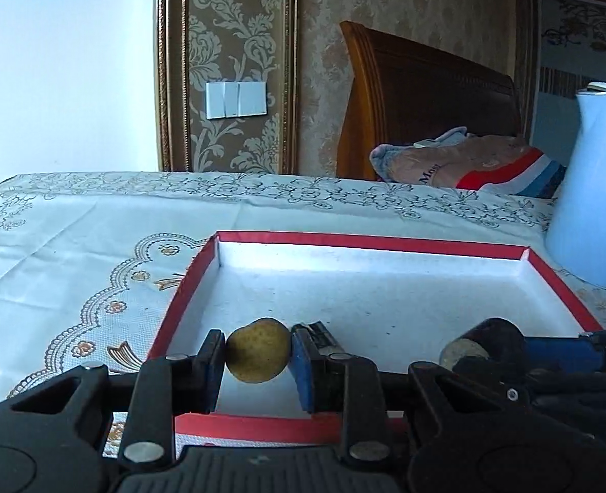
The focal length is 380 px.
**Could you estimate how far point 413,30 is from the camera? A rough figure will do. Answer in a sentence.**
I'd estimate 54 in.

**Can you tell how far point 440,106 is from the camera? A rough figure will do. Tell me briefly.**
Approximately 57 in.

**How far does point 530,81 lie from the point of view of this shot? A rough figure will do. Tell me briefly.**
Somewhere near 102 in.

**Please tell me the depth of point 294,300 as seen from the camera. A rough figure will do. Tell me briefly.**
Somewhere near 12 in.

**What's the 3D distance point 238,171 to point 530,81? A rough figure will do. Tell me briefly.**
Around 114 in.

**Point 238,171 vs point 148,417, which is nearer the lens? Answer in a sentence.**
It looks like point 148,417 is nearer.

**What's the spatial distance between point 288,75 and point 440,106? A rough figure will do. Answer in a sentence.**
I'd say 31 in.

